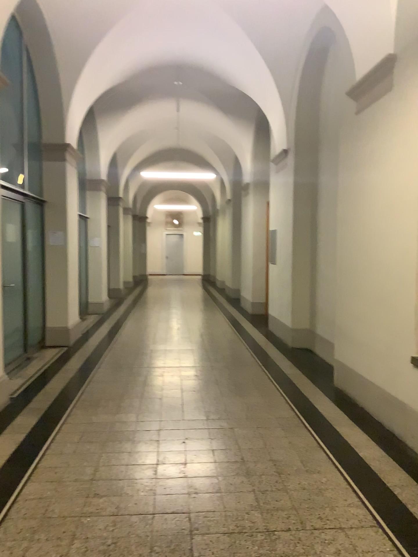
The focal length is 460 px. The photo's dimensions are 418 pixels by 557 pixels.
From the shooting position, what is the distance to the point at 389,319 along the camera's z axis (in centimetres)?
378

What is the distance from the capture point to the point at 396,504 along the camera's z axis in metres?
2.68

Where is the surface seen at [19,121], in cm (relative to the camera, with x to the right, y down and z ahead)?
(-189, -151, 465)

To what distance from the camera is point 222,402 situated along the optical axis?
4.42 m

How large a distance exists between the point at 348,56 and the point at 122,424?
4141 millimetres

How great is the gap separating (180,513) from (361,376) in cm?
250

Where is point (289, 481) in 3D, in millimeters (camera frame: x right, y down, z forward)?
(517, 1324, 2939)

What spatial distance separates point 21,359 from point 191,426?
2203 millimetres

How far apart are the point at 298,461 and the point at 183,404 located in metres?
1.43

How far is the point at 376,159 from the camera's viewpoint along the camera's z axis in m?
4.07

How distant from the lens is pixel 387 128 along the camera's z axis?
386cm

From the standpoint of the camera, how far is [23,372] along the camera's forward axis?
4617 mm

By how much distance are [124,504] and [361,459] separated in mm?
1668

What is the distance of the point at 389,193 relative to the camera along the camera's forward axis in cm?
380

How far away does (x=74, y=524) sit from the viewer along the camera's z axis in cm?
247

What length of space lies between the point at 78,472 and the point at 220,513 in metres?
1.03

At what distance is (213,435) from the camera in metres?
3.65

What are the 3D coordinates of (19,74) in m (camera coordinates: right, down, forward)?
(-1.82, -1.92, 4.47)
